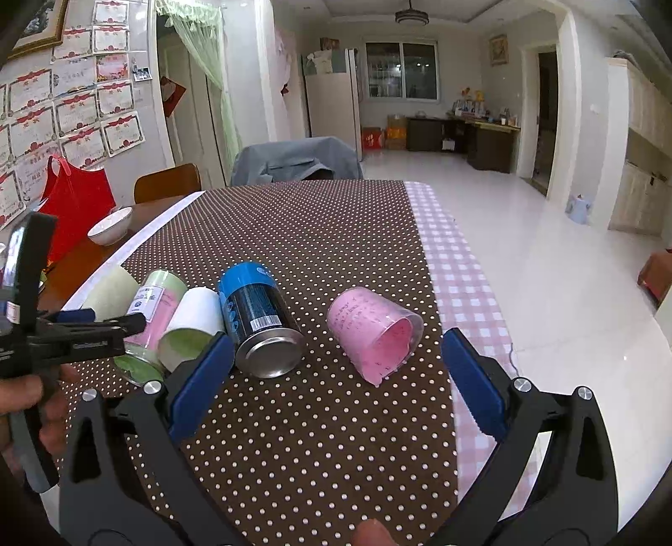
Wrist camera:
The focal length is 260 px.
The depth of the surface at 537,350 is 92.9 cm.
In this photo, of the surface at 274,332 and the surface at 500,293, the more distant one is the surface at 500,293.
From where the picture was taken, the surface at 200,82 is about 170.5 cm away.
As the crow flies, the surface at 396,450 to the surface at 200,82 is 270.0 cm.
